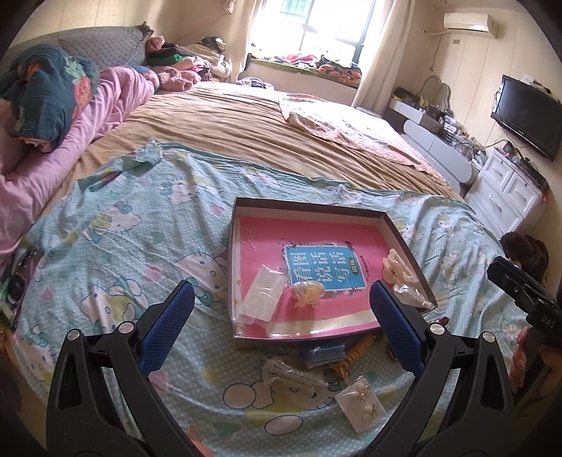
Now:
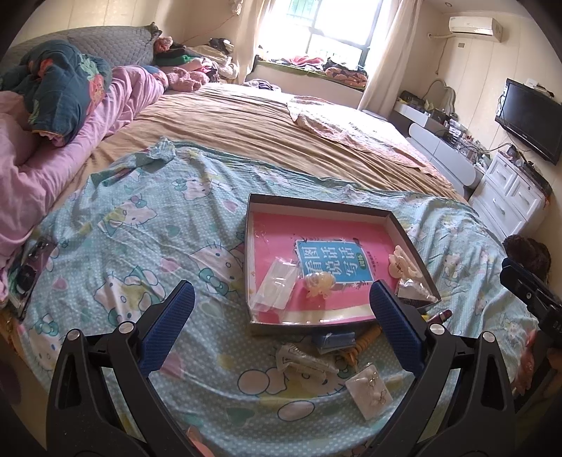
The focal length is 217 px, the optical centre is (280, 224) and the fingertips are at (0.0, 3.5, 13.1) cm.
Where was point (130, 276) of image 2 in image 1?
[114, 286]
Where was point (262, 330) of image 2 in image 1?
[247, 343]
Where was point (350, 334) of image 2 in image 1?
[340, 347]
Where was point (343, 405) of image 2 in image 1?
[333, 419]
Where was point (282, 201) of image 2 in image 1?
[269, 204]
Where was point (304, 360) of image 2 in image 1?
[290, 375]
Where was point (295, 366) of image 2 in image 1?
[281, 380]
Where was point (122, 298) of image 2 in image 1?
[106, 309]
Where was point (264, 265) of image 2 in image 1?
[250, 273]
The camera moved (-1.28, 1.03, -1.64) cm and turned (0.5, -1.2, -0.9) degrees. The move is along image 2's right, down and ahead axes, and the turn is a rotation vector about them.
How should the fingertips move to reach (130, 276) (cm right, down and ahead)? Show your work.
Match in image 1: (114, 286)
Lens distortion: too large to triangulate
Depth by eye ≈ 23.4 cm
Right of the camera ≈ -20.1 cm
Down from the camera ≈ 7.0 cm
Offset = (right, down, depth) - fingertips = (-20.1, 7.0, 23.4) - (0.0, 3.5, 13.1) = (-20.1, 3.5, 10.3) cm
Between the fingers? no
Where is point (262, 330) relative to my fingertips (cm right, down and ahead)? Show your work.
Match in image 1: (247, 343)
Lens distortion: too large to triangulate
Depth by eye ≈ 21.3 cm
Right of the camera ≈ -2.0 cm
Down from the camera ≈ 11.4 cm
Offset = (right, down, depth) - fingertips = (-2.0, 11.4, 21.3) - (0.0, 3.5, 13.1) = (-2.0, 7.9, 8.2) cm
Between the fingers? no
